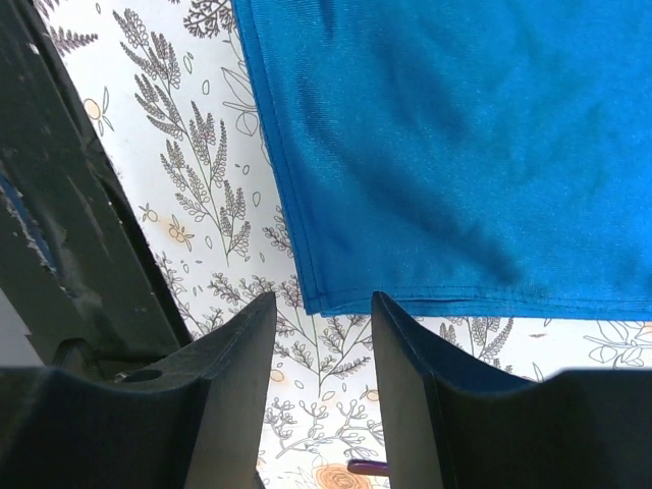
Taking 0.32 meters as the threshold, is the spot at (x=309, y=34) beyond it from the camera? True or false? false
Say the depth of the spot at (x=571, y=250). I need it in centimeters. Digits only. 14.2
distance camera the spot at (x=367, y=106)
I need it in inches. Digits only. 5.5
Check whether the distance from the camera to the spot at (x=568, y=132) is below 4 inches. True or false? false
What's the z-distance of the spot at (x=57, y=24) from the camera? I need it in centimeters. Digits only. 15.7
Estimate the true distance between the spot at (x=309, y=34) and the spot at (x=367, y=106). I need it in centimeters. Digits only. 3.1
